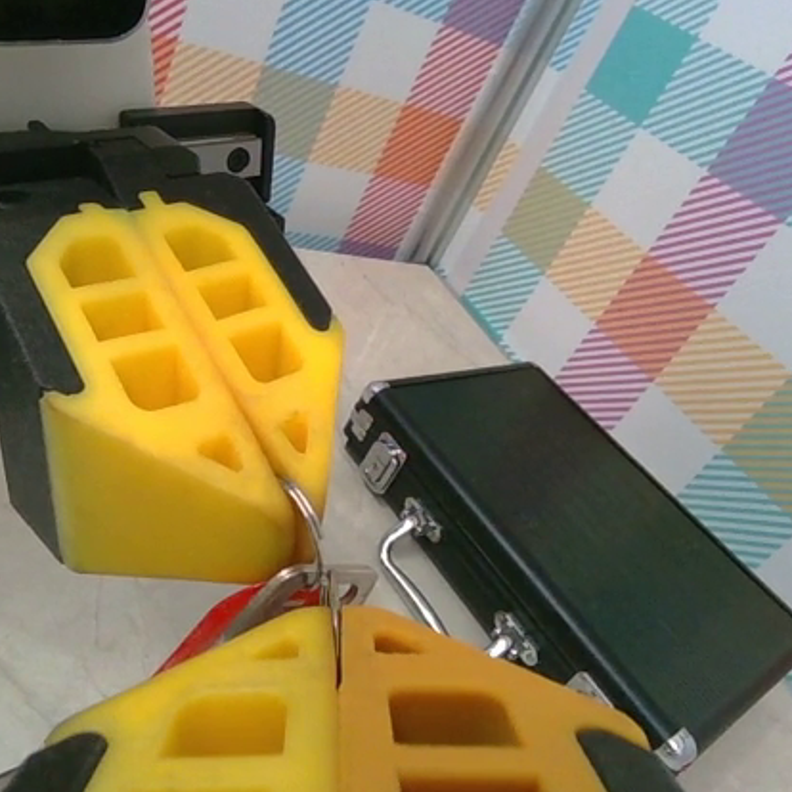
the black case camera range (cm) = 48.7
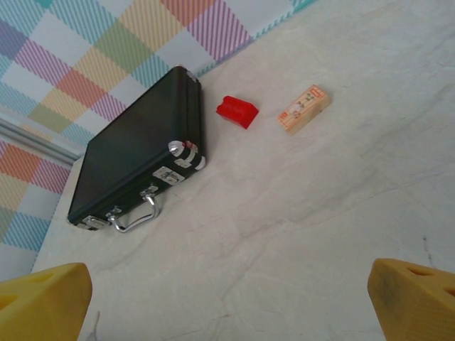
the small tan block at column 304, row 109 camera range (cm) = 32.1
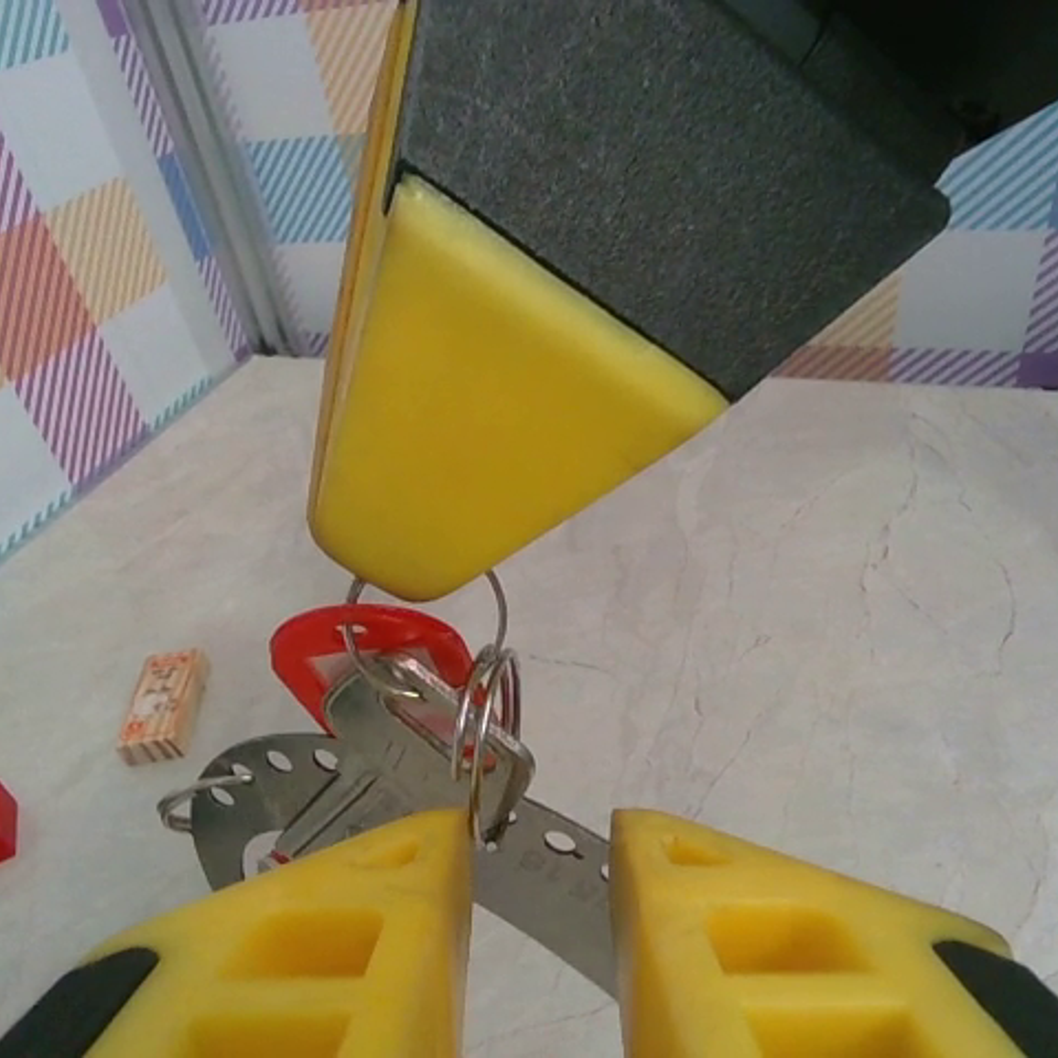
the small wooden block camera range (cm) = 41.6
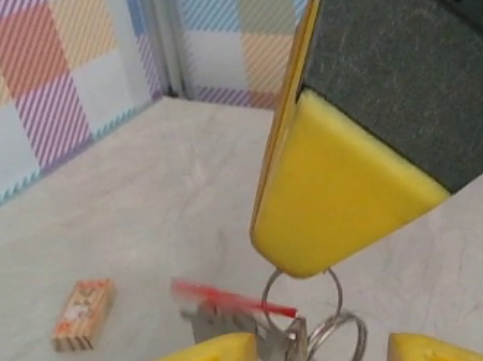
the small tan block camera range (cm) = 42.4
